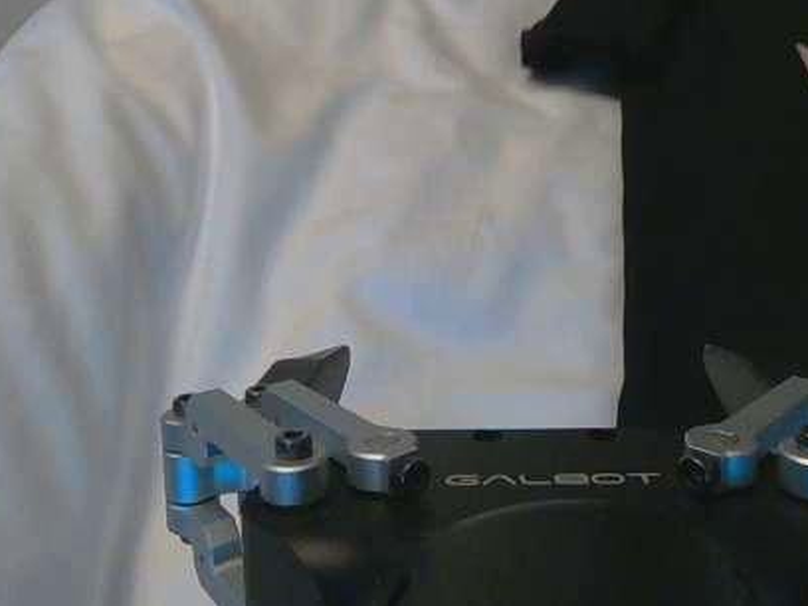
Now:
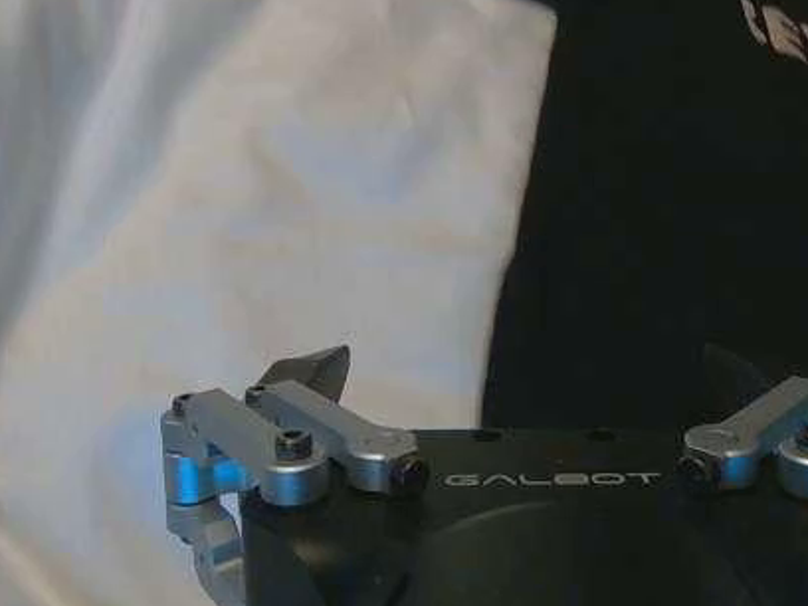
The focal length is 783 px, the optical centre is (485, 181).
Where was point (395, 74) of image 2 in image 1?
[473, 200]
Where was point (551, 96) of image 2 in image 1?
[632, 197]
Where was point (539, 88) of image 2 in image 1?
[617, 189]
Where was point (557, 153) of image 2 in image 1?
[649, 260]
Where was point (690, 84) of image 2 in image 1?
[767, 155]
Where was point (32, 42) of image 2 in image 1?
[126, 232]
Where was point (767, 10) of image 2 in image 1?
out of view
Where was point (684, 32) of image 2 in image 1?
[749, 99]
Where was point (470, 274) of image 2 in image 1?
[585, 410]
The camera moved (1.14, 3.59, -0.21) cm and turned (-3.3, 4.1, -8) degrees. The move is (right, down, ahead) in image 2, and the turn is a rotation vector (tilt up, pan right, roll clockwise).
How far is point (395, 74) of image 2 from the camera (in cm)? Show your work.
Same point in image 1: (473, 200)
Lens distortion: small
Corrected for the turn = (473, 200) rotated by (3.3, -4.1, 8) degrees = (418, 149)
Parallax in y = 149 - 74 = 75 px
Pixels from centre = 149 - 181 = -32 px
Depth = (focal length * move down - pixels from centre * move ahead) / parallax = (783 * 3.59 - (-32) * (-0.21)) / 75 = (2810.97 - 6.72) / 75 = 2804.25 / 75 = 37.4 cm
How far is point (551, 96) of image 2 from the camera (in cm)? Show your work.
Same point in image 1: (632, 197)
Lens distortion: small
Corrected for the turn = (632, 197) rotated by (3.3, -4.1, 8) degrees = (574, 168)
Parallax in y = 168 - 96 = 72 px
Pixels from centre = 168 - 181 = -13 px
Depth = (focal length * move down - pixels from centre * move ahead) / parallax = (783 * 3.59 - (-13) * (-0.21)) / 72 = (2810.97 - 2.73) / 72 = 2808.24 / 72 = 39.0 cm
